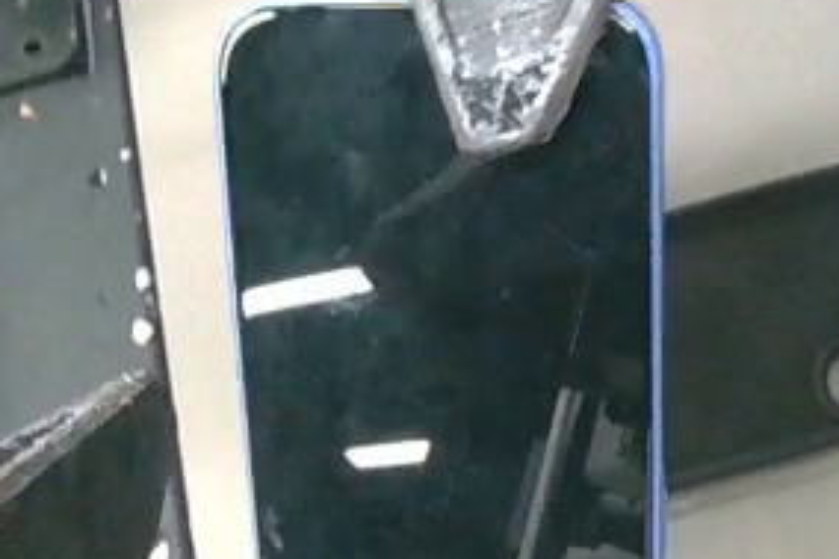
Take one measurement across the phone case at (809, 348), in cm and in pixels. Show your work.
Physical size ~ 7.8 cm
Edge pixels: (765, 183), (836, 446)
Apparent size = sqrt((836 - 765)**2 + (446 - 183)**2) = 272 px
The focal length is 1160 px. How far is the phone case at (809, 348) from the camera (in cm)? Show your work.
Distance = focal length * physical size / apparent size = 1160 * 7.8 / 272 = 33.3 cm
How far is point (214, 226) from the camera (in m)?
0.357
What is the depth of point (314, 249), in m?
0.184
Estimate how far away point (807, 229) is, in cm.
33.3
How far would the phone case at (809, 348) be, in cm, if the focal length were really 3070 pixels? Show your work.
Distance = focal length * physical size / apparent size = 3070 * 7.8 / 272 = 88.0 cm
